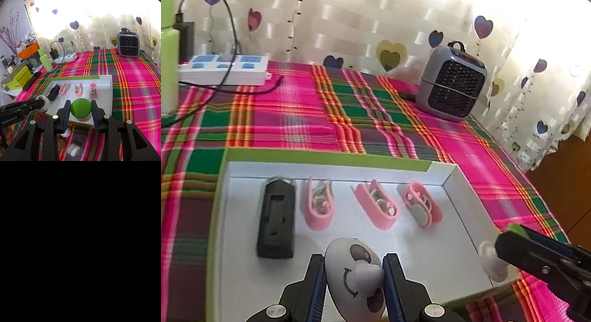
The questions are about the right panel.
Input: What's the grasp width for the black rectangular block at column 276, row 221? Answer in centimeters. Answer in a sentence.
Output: The black rectangular block at column 276, row 221 is roughly 2.6cm across.
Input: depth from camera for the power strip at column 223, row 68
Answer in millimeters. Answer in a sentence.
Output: The camera is separated from the power strip at column 223, row 68 by 315mm.
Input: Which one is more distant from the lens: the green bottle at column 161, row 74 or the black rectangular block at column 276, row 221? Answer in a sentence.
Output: Of the green bottle at column 161, row 74 and the black rectangular block at column 276, row 221, the one with the larger depth is the green bottle.
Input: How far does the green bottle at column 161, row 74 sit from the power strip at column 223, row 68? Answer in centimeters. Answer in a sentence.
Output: The actual distance between the power strip at column 223, row 68 and the green bottle at column 161, row 74 is close to 12.1cm.
